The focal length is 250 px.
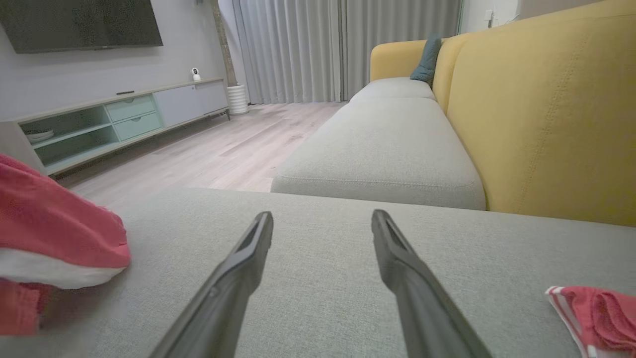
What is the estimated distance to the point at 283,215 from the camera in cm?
43.8

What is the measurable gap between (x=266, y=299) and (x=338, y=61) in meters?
3.749

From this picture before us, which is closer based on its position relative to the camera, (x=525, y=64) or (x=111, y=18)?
(x=525, y=64)

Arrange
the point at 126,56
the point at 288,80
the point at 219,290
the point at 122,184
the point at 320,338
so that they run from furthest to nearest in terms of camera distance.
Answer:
the point at 288,80 > the point at 126,56 > the point at 122,184 > the point at 320,338 > the point at 219,290

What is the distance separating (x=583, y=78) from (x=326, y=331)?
0.533m

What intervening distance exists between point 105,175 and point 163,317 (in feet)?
7.025

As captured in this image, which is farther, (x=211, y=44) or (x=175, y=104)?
(x=211, y=44)

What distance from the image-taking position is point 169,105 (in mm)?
2302

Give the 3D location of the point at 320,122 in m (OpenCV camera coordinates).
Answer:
(0.018, -0.817, 2.611)

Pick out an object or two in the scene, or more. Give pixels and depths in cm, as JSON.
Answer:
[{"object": "backrest", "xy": [546, 109], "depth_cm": 40.9}]

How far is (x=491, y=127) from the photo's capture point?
24.26 inches

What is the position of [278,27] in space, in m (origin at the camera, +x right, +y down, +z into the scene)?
(-0.572, -2.451, 3.447)

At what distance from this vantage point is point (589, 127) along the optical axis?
1.232 feet

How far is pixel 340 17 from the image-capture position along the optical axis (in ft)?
10.404

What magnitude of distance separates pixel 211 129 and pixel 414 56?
7.460 feet

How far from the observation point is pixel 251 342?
23.9 cm

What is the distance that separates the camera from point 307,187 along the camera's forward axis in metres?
0.665

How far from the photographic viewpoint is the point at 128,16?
2.091 meters
